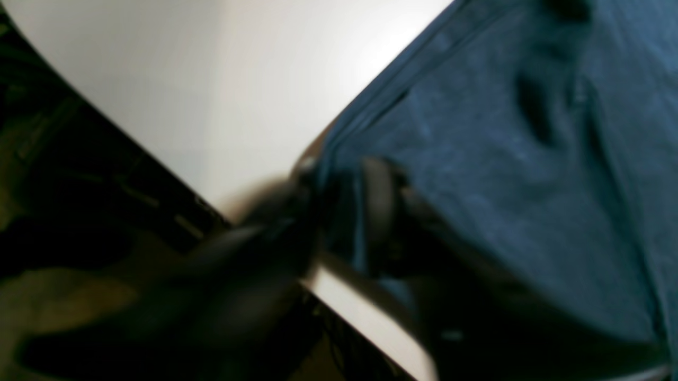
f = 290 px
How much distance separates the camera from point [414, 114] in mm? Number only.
132

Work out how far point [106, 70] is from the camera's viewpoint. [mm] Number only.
114

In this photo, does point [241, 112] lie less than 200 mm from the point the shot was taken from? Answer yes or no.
yes

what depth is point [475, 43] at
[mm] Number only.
137

